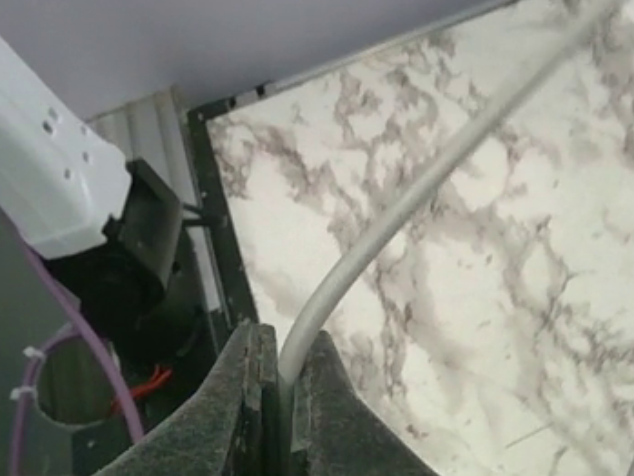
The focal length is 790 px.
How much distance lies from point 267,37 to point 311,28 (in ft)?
0.142

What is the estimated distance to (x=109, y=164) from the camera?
45.8 cm

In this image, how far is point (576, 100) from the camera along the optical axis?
2.067ft

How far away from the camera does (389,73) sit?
712 millimetres

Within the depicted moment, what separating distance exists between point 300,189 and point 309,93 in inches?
4.68

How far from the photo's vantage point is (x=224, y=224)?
645mm

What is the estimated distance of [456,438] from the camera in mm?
478

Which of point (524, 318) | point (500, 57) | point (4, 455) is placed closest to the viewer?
point (524, 318)

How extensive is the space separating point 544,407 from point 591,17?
352 mm

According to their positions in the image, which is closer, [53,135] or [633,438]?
[53,135]

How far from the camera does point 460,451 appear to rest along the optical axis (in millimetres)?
473

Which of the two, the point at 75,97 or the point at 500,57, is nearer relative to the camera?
the point at 500,57

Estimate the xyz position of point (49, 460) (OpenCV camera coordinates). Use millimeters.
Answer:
(-184, 153, 540)

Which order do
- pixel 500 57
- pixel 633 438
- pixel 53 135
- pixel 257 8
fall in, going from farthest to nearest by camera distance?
pixel 257 8 → pixel 500 57 → pixel 633 438 → pixel 53 135

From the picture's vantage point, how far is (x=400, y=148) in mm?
648

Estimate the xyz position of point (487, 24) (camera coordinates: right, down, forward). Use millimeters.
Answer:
(156, -194, 719)

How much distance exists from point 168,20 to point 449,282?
366 mm

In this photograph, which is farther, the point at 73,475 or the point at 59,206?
the point at 73,475

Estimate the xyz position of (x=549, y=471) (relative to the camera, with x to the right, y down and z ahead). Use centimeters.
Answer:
(13.4, 13.4, 45.1)

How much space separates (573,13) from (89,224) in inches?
18.77

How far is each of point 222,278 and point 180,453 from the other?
526 mm

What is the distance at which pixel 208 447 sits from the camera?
0.087 m

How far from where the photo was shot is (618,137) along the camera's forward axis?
0.595m
